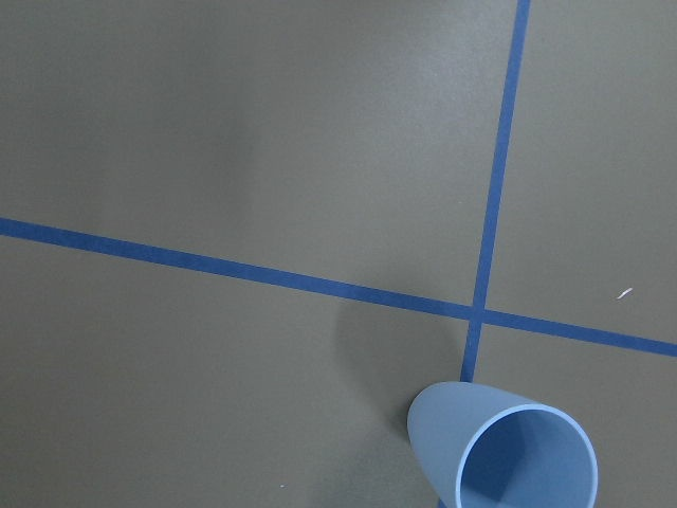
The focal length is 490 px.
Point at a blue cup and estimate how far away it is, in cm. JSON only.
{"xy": [501, 431], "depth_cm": 31.9}
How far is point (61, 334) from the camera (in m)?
0.296
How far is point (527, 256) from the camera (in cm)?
36.2
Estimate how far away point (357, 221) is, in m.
0.335
